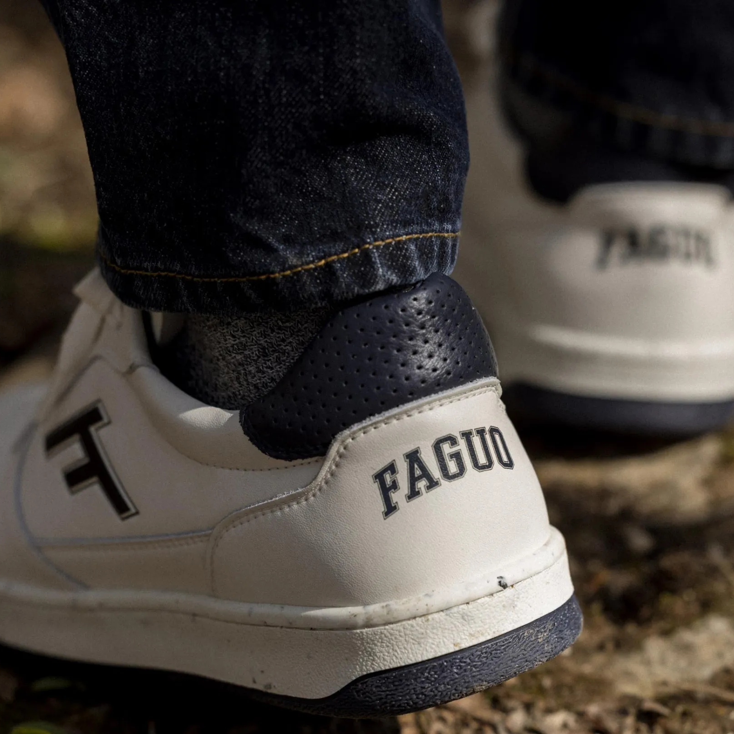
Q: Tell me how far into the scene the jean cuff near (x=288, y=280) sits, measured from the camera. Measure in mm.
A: 426 mm
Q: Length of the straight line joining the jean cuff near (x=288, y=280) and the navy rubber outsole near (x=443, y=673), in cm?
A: 13.6 cm
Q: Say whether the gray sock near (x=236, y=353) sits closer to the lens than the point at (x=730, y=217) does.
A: yes
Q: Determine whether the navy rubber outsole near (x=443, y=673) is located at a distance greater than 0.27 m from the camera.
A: yes
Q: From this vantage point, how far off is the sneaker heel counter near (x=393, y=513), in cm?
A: 43.9 cm
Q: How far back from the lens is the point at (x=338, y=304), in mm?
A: 439 mm
